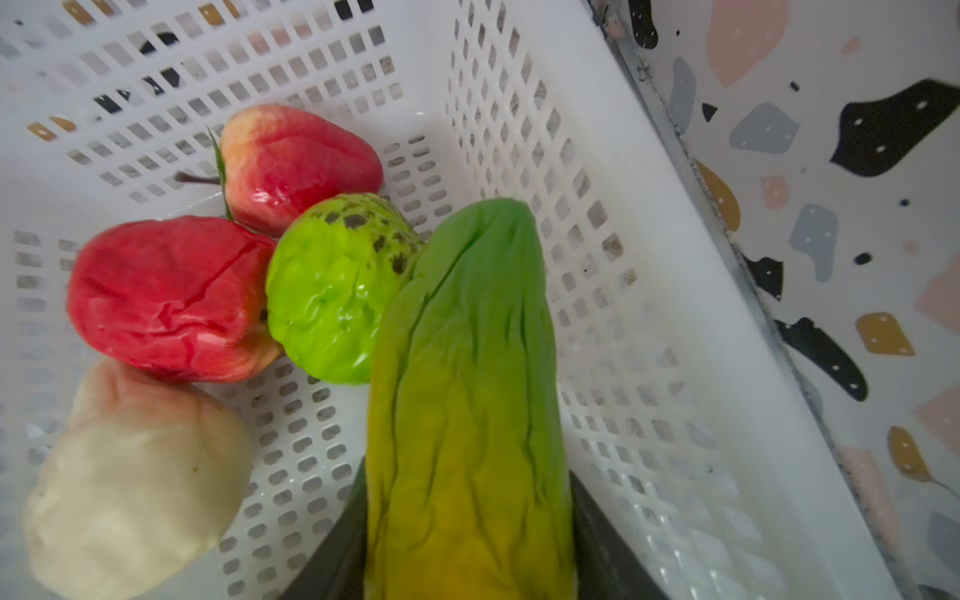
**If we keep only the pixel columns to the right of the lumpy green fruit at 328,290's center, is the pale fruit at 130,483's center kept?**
No.

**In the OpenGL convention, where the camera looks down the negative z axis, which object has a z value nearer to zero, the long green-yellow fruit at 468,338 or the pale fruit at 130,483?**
The long green-yellow fruit.

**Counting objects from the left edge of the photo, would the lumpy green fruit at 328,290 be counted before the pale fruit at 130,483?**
No.

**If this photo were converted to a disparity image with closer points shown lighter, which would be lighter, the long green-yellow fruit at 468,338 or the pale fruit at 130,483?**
The long green-yellow fruit.

